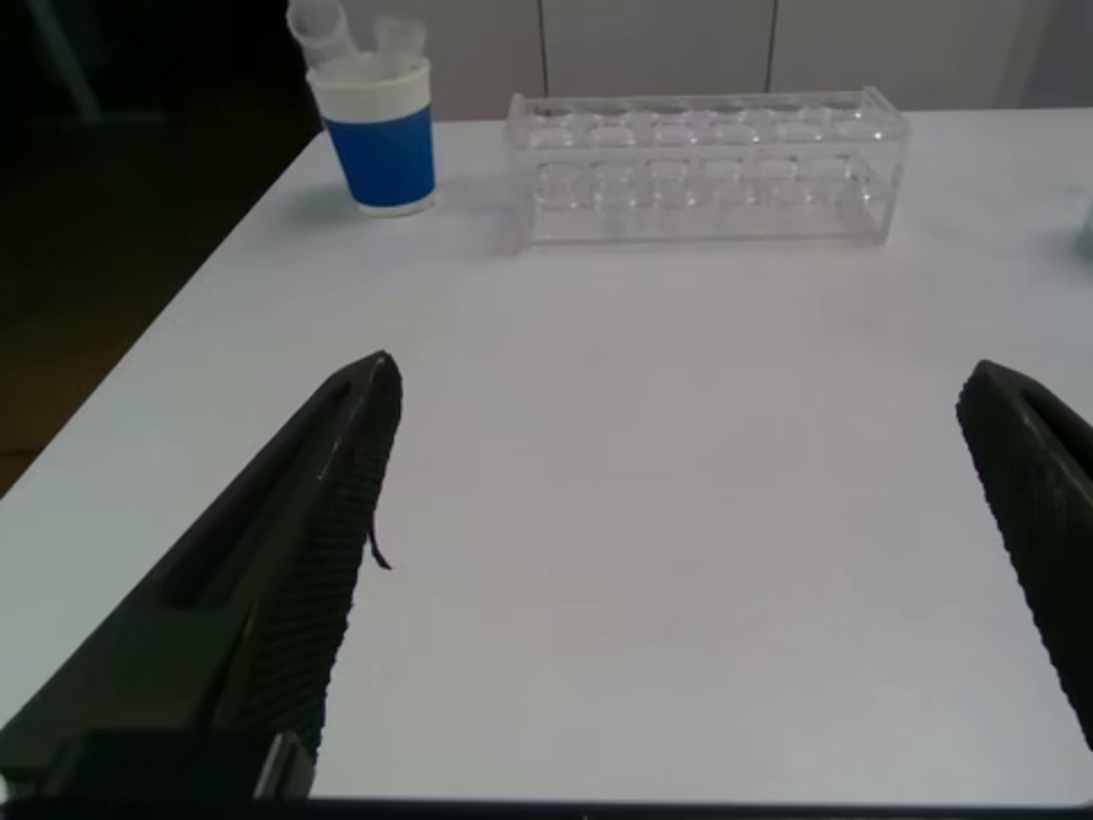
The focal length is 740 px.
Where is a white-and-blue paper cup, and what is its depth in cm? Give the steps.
Position in the image: (374, 110)
Endpoints: (368, 55), (375, 214)
Size in pixels = sqrt((375 - 368)^2 + (214 - 55)^2) = 159 px
Physical size ≈ 10.1 cm
Distance = focal length * physical size / size in pixels = 740 * 10.1 / 159 = 47.0 cm
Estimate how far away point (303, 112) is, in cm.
292.5
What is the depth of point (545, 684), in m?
0.24
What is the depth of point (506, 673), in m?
0.25
